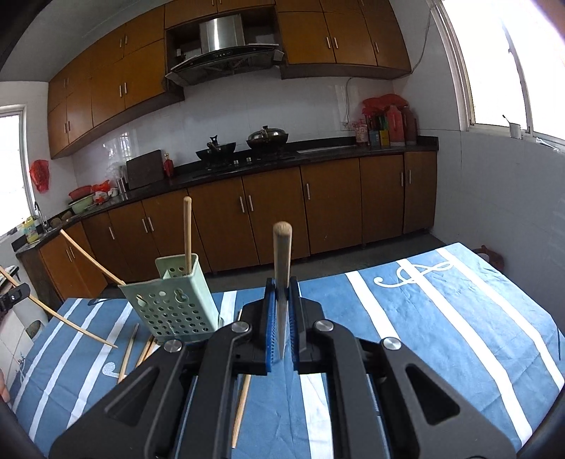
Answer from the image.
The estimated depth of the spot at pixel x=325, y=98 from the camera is 1.67 m.
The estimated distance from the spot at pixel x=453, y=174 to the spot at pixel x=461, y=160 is 0.15 m.
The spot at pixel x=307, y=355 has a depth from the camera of 0.06 m.
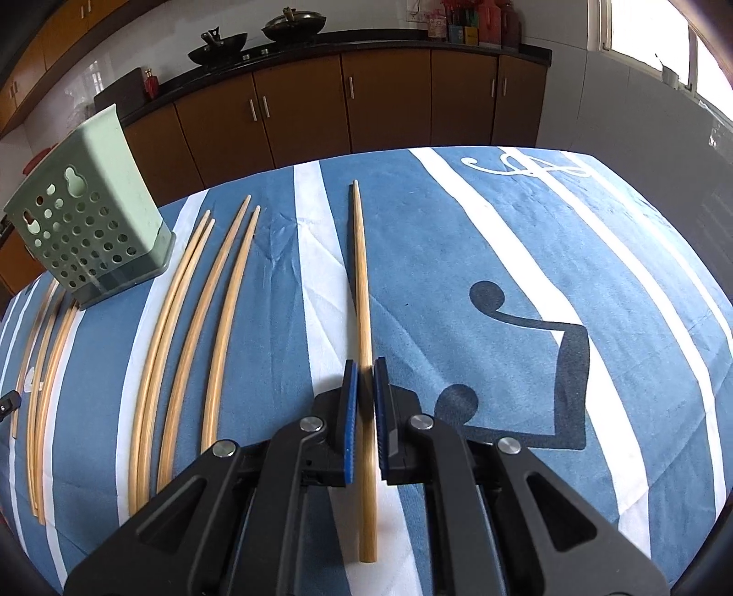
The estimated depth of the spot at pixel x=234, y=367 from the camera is 0.13 m.
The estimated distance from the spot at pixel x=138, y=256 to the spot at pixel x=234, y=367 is 0.14 m.
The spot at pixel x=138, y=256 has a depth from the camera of 0.17 m.
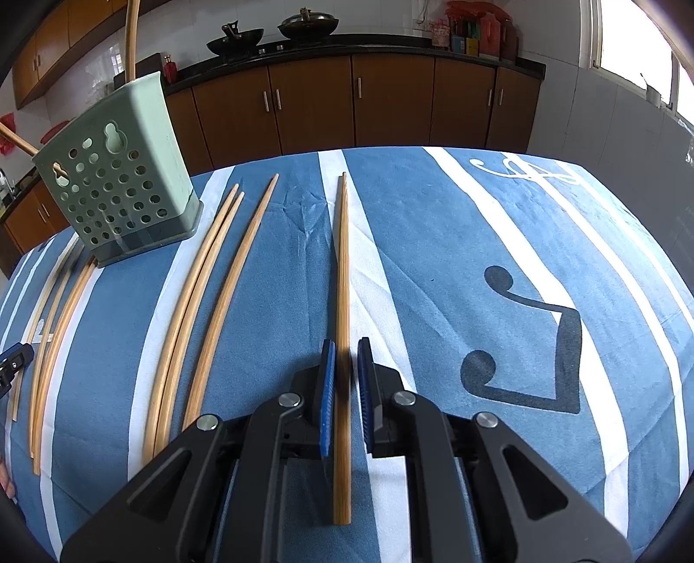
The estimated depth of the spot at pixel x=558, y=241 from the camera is 0.18 m.
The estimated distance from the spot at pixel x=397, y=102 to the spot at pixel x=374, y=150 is 1.09 m.
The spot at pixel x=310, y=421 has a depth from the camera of 0.07 m.
